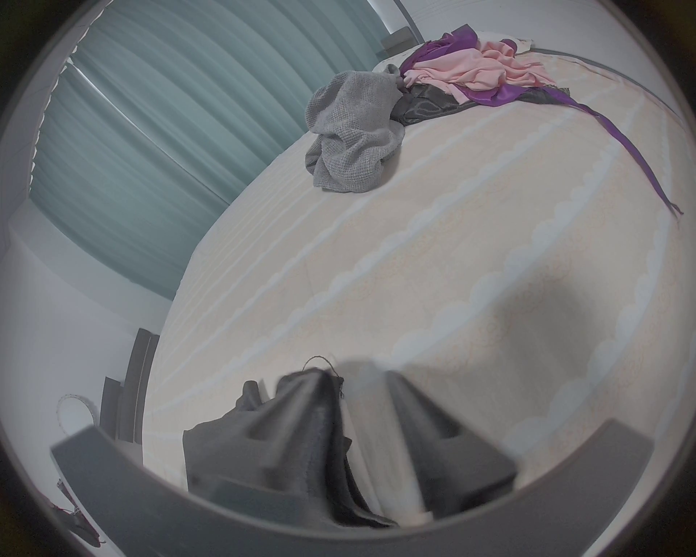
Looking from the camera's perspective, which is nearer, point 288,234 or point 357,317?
point 357,317

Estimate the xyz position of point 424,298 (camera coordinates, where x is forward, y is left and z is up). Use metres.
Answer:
(0.116, -0.049, -0.013)

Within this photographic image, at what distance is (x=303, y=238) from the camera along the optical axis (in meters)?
0.235

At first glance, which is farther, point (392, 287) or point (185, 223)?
point (185, 223)

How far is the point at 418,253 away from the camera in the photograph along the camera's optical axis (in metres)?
0.134

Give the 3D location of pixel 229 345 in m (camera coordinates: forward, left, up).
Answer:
(0.220, 0.160, -0.090)

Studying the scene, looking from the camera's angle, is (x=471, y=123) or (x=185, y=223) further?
(x=185, y=223)

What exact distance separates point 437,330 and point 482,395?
44 mm

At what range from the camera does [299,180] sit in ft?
1.247

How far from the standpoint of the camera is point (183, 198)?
3.638ft

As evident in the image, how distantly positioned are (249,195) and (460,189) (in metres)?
0.845

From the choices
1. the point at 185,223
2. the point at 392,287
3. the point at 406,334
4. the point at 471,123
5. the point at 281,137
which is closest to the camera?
the point at 406,334

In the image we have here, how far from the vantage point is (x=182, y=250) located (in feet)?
4.639

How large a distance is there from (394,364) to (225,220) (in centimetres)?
96.8

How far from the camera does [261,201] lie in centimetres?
49.8

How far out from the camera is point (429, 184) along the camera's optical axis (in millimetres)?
161

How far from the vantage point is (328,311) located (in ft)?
0.507

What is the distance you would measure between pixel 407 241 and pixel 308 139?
784 millimetres

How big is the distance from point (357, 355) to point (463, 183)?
16.6cm

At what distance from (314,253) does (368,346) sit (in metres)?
0.122

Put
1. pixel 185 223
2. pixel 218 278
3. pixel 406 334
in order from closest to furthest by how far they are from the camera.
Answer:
pixel 406 334 < pixel 218 278 < pixel 185 223

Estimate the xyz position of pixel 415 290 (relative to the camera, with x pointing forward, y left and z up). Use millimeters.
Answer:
(122, -46, -8)

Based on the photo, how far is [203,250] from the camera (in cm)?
79.6
